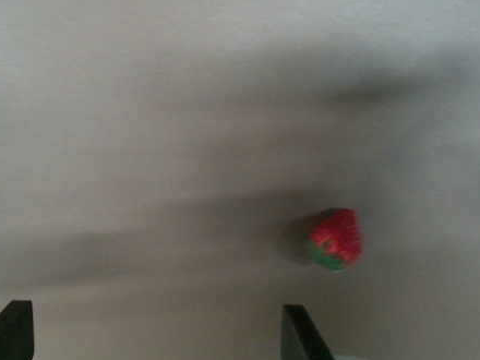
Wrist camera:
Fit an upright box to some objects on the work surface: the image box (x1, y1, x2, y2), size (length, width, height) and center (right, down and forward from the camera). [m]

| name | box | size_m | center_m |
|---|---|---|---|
| red strawberry | [308, 209, 362, 271] | [0.031, 0.030, 0.028] | [0.054, 0.034, 0.266] |

